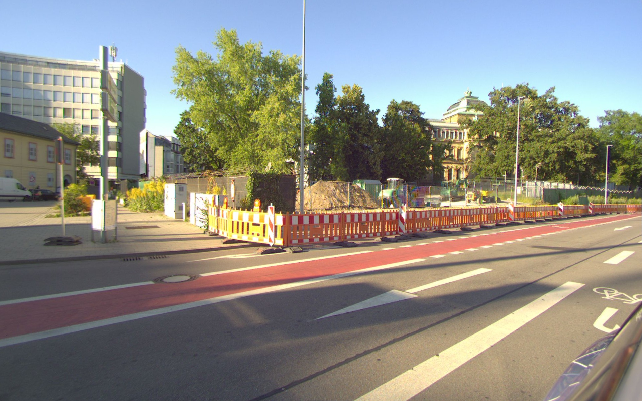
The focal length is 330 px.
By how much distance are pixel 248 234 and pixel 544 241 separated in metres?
10.6

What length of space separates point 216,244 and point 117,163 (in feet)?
241

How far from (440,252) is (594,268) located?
3296 millimetres

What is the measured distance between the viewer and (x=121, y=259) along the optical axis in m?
8.26

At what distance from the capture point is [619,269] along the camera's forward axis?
276 inches

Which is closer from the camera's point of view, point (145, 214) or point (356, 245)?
point (356, 245)

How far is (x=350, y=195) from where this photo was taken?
25.8m

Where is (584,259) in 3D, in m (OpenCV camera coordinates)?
(6.67, 1.50, 8.27)

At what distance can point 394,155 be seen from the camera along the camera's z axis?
52.1m

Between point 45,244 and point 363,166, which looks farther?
point 363,166

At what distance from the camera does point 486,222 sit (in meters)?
19.9

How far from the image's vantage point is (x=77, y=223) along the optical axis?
14218 mm

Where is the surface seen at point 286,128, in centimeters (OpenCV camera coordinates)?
(-344, -737, 3745)

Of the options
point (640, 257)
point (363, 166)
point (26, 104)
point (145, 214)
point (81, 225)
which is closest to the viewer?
point (640, 257)

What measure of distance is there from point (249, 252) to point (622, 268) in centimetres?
865

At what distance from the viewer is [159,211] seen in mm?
21846

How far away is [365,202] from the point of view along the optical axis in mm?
25919

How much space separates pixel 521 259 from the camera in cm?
812

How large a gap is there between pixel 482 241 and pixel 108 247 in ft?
38.8

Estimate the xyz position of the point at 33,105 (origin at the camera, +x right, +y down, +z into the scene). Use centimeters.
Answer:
(-5772, -1791, 6778)

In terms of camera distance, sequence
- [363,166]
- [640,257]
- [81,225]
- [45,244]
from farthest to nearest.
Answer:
[363,166] → [81,225] → [45,244] → [640,257]

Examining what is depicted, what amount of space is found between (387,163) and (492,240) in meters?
41.0
